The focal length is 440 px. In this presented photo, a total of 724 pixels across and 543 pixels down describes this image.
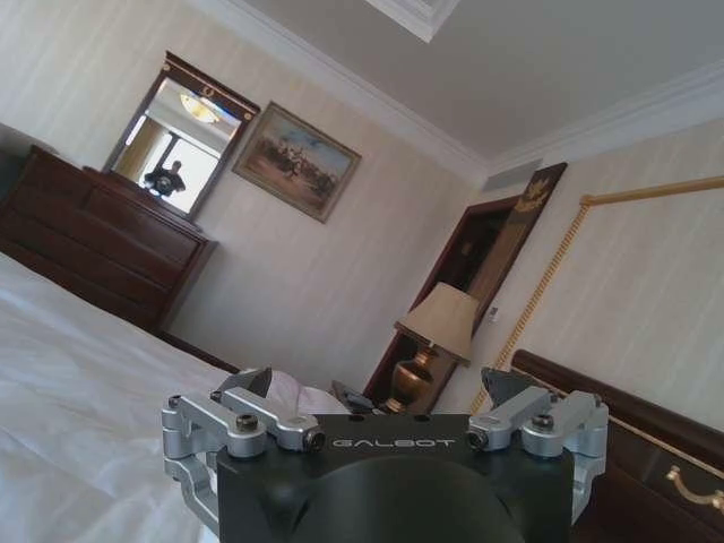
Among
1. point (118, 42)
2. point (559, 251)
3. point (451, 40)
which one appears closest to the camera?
point (559, 251)

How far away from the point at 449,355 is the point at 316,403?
1.013 meters

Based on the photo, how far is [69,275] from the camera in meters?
2.704

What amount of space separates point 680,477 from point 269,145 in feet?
9.982

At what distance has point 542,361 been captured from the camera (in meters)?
1.670

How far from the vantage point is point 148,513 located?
66.1 centimetres

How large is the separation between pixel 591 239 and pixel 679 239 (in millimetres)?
440

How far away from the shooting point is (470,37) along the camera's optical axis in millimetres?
2264

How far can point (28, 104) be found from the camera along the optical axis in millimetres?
3033

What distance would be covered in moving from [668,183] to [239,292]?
8.852 ft

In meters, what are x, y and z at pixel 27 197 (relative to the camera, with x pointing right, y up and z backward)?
(-1.979, 0.467, -2.634)

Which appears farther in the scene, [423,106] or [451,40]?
[423,106]

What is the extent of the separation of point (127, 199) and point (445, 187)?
2.304 meters

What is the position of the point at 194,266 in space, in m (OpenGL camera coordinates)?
(-1.046, 0.055, -2.837)

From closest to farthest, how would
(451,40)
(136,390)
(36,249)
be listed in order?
(136,390) → (451,40) → (36,249)

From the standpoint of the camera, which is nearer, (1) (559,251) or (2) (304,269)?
(1) (559,251)

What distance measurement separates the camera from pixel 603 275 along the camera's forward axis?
66.53 inches

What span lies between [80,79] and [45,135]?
46.0cm

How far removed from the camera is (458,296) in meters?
2.184

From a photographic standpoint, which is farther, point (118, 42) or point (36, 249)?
point (118, 42)

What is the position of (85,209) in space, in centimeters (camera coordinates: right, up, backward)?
(-166.9, 40.1, -269.9)

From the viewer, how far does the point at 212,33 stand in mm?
3208

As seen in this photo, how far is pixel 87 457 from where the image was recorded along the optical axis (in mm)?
699
